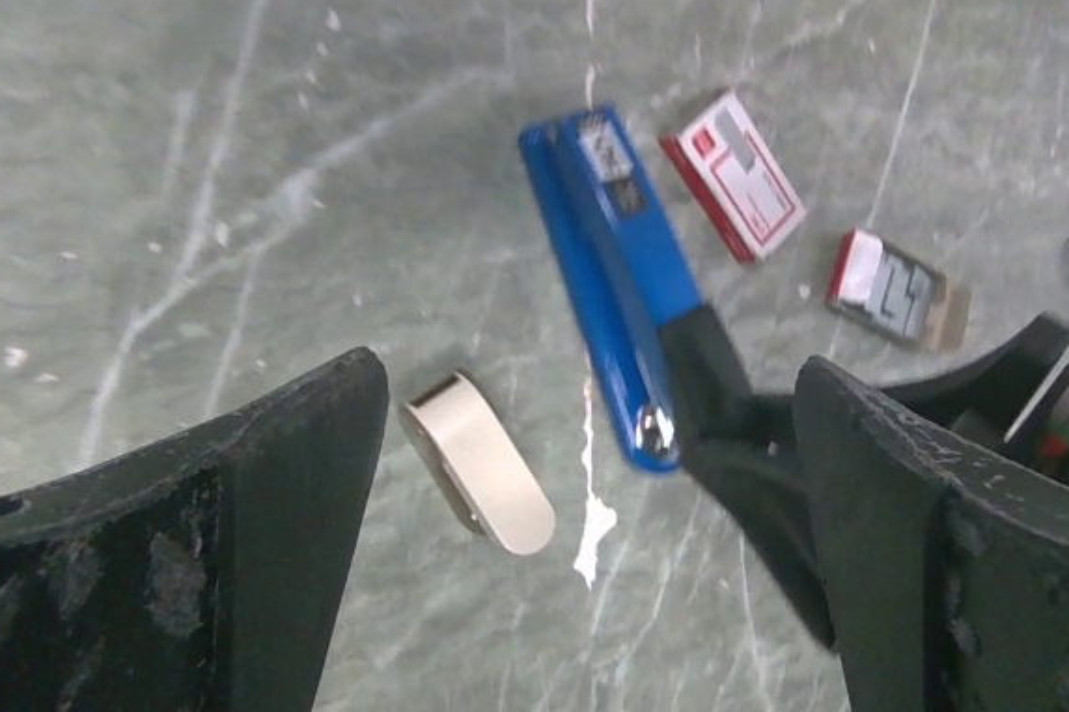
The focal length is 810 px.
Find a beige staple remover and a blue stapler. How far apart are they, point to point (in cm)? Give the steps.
Beige staple remover: at (459, 437), depth ≈ 27.2 cm
Blue stapler: at (612, 241), depth ≈ 28.4 cm
Offset across the image ≈ 8.4 cm
Depth offset = 28.4 - 27.2 = 1.2 cm
Straight-line distance = √(offset across the image² + depth offset²) = √(8.4² + 1.2²) = 8.5 cm
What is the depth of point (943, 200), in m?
0.437
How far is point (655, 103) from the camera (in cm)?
34.4
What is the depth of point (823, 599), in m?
0.249
